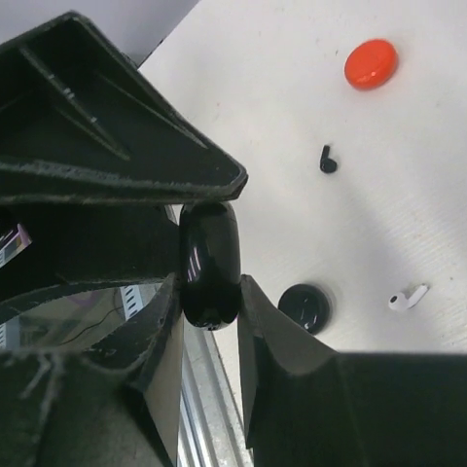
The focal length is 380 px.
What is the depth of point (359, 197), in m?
0.356
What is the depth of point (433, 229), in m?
0.310
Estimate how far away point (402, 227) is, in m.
0.325
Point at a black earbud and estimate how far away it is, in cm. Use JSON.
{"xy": [328, 165], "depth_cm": 37.9}
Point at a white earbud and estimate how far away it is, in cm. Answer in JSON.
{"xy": [400, 302], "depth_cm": 30.2}
